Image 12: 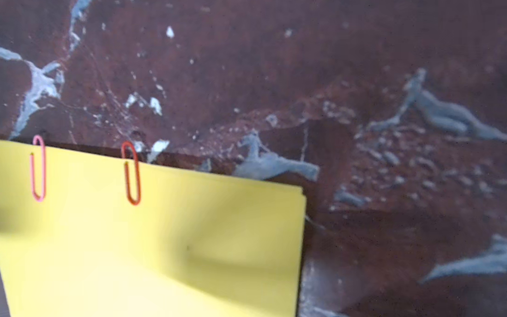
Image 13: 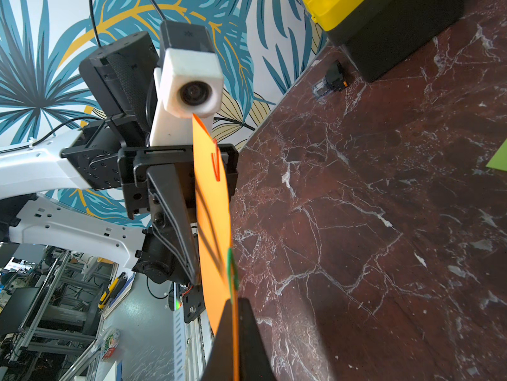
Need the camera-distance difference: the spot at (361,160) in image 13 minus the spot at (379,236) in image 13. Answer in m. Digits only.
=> 0.065
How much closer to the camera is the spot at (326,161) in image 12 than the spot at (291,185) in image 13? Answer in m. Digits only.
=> 0.342
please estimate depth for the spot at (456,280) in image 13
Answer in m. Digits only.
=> 0.224
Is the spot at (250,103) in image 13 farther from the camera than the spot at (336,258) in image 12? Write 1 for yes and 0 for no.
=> 1
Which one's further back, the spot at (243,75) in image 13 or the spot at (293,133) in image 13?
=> spot at (243,75) in image 13
